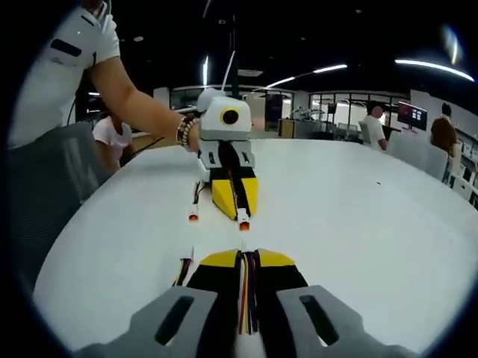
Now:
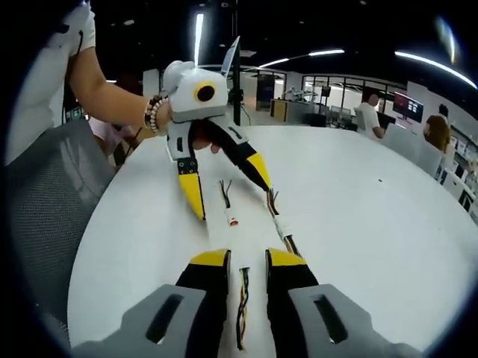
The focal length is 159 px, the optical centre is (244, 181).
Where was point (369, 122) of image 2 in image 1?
[374, 135]
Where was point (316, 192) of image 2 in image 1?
[300, 196]
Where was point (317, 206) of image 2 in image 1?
[299, 209]
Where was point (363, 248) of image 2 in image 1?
[353, 257]
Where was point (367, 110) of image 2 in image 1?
[372, 123]
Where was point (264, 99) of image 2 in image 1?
[273, 119]
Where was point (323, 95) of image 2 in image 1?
[329, 112]
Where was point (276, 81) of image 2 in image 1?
[284, 101]
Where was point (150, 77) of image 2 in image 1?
[160, 95]
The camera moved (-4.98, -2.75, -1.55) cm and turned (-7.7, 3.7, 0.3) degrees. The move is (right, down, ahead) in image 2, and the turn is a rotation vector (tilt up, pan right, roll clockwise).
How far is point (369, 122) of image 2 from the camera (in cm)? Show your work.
Same point in image 1: (374, 135)
Lens distortion: too large to triangulate
Depth by eye ≈ 147.1 cm
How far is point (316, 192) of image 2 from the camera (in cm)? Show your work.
Same point in image 1: (300, 196)
Lens distortion: too large to triangulate
Depth by eye ≈ 24.0 cm
